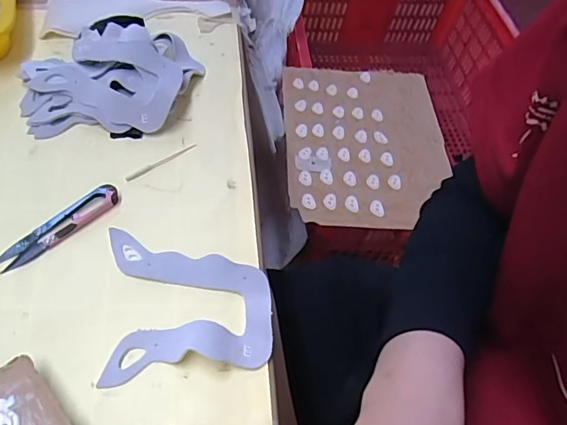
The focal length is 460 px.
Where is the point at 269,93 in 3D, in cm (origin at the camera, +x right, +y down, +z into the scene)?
(-2.2, -15.9, 62.7)

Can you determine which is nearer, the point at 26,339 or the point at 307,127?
the point at 26,339

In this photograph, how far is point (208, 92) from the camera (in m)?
0.44

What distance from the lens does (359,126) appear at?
74.5cm

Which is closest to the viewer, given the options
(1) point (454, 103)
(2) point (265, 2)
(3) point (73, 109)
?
(3) point (73, 109)

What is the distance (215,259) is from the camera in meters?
0.33

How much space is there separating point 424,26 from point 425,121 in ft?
1.65

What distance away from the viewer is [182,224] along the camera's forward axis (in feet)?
1.12

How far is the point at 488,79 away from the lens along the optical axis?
1.194 ft

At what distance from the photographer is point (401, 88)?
2.678 feet

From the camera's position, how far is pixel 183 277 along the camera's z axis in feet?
1.06

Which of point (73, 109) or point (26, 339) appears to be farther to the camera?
point (73, 109)

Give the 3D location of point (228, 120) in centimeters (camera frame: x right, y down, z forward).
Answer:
(-5.2, -8.4, 42.0)

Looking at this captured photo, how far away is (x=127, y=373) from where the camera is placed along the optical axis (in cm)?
27.6

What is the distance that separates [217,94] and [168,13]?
142mm

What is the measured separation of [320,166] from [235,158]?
307 millimetres

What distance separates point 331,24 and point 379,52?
0.14m

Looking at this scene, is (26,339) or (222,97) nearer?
(26,339)

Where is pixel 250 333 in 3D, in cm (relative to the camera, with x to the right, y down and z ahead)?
(-2.3, 8.1, 30.3)

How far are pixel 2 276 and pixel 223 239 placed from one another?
159 mm

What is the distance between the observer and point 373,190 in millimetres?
671

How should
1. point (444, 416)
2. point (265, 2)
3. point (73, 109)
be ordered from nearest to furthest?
point (444, 416)
point (73, 109)
point (265, 2)

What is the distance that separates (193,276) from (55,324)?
0.325ft
